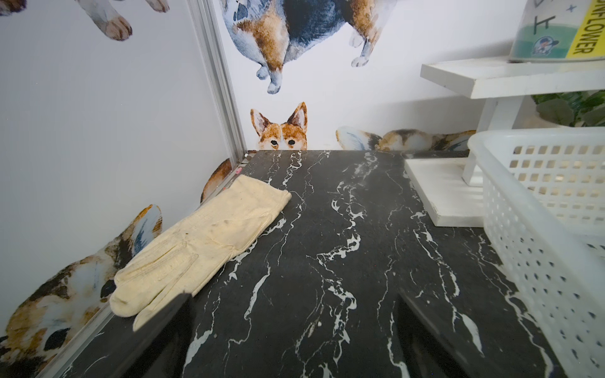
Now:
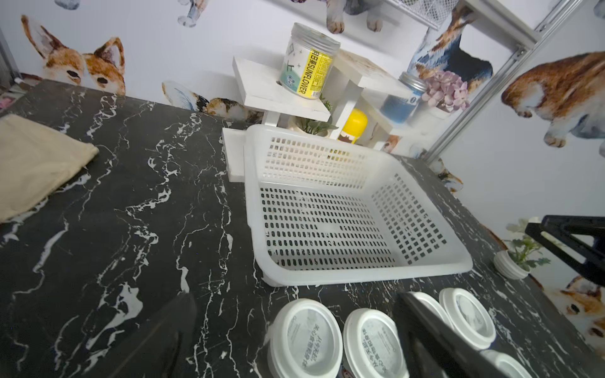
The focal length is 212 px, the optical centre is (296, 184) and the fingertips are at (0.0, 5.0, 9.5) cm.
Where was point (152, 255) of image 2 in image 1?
[353, 328]
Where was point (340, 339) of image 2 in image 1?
out of view
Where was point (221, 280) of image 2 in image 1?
out of view
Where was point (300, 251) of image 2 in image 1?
out of view
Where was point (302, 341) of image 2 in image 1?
out of view
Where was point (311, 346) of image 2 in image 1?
out of view
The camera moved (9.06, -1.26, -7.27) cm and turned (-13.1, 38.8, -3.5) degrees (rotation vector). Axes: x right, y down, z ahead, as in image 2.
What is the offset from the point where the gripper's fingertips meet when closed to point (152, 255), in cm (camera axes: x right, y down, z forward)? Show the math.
In image 1: (353, 328)
Lens distortion: small
Without the rotation = (353, 328) rotated by (13.1, -38.8, 3.5) degrees = (197, 270)
Parallax in x = 197 - 152 = 45 px
Pixels from centre = 197 - 296 = -99 px
Depth = (focal length · move right - pixels from centre · move ahead) / parallax = (212 · 9.06 - (-99) · (-7.27)) / 45 = (1920.72 - 719.73) / 45 = 1200.99 / 45 = 26.7 cm
Right of the camera ≈ -18.1 cm
Down from the camera ≈ 8.4 cm
Offset = (right, down, depth) - fingertips = (-18.1, 8.4, 26.7) - (0.0, 5.0, 9.5) = (-18.1, 3.4, 17.2) cm
Would the fingertips close on that exact spot? no
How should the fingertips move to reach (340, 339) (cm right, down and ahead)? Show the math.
In image 1: out of view, so can't triangulate
Depth ≈ 20.4 cm
Right of the camera ≈ 4.3 cm
Down from the camera ≈ 14.0 cm
Offset = (right, down, depth) - fingertips = (4.3, 14.0, 20.4) - (0.0, 5.0, 9.5) = (4.3, 9.0, 10.9) cm
Would the fingertips close on that exact spot? no
